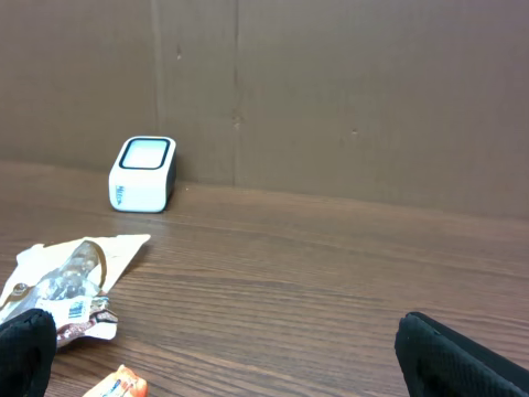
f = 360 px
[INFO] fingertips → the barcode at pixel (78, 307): 26.3 centimeters
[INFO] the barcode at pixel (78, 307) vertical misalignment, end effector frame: down 14.7 centimeters
